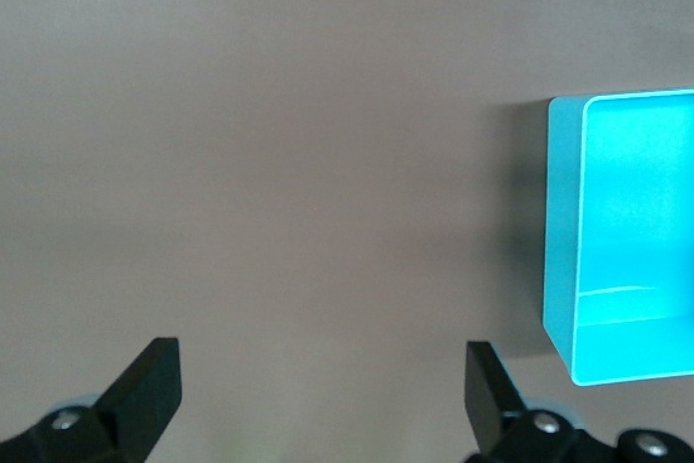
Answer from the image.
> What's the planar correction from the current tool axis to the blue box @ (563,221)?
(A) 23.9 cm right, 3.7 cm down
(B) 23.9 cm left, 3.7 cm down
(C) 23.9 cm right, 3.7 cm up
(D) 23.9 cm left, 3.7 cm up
A
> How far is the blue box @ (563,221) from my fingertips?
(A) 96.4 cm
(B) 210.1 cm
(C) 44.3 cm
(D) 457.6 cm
C
